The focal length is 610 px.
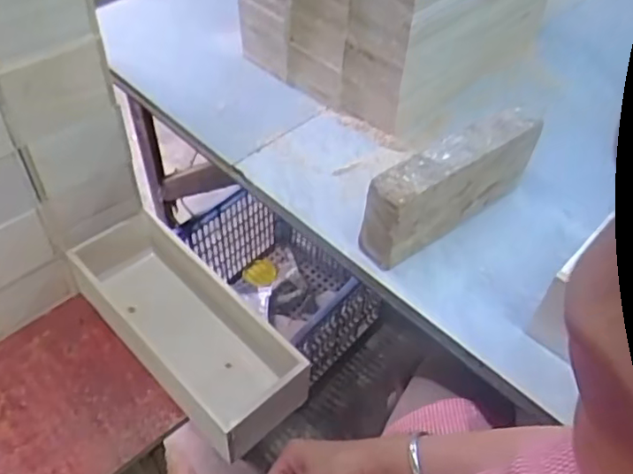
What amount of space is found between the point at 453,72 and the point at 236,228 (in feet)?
2.286

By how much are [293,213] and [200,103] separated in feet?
0.753

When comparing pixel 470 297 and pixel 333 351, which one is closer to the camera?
pixel 470 297

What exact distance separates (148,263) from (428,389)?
1.494 feet

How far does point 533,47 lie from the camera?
2.897 feet

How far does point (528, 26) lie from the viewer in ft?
2.793

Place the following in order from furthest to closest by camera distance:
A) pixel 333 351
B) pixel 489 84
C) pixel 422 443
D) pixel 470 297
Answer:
pixel 333 351 → pixel 489 84 → pixel 470 297 → pixel 422 443

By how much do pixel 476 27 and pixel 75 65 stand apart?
472mm

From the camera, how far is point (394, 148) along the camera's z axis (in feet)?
2.445

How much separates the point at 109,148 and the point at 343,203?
0.309 metres

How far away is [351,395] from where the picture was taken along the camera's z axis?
48.96 inches

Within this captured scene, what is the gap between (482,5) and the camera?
28.85 inches

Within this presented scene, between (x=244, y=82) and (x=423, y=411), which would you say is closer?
(x=423, y=411)

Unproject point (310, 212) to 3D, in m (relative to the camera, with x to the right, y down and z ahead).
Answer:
(-0.006, -0.027, 0.665)

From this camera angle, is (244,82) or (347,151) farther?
(244,82)

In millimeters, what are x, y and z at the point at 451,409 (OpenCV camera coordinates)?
(133, 171, 603)

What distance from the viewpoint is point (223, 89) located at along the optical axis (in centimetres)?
81.8

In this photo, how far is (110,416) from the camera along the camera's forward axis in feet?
2.477

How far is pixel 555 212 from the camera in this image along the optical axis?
2.248 ft

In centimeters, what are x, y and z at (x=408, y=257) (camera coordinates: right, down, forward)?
(9.4, 2.1, 62.6)

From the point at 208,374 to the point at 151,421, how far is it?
8.7cm

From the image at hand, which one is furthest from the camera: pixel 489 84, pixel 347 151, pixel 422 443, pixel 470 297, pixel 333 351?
pixel 333 351

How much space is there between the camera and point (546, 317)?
0.547m
